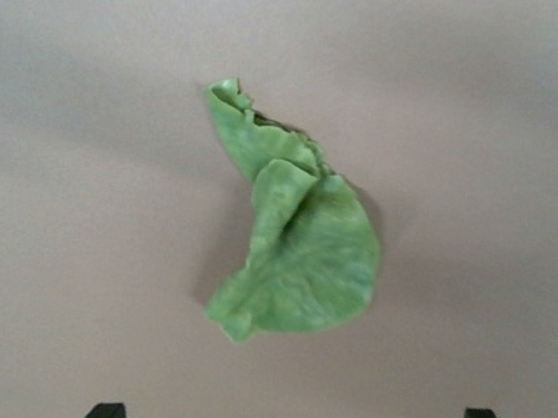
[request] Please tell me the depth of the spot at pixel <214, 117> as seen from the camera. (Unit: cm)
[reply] ~29 cm
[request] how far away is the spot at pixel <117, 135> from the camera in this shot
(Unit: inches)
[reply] ~12 in
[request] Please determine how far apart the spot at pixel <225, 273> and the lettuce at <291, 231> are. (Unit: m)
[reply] ~0.05 m
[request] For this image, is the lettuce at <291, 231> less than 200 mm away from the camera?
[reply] no
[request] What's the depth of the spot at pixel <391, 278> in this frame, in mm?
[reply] ~310 mm
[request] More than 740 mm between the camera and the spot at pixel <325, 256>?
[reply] no
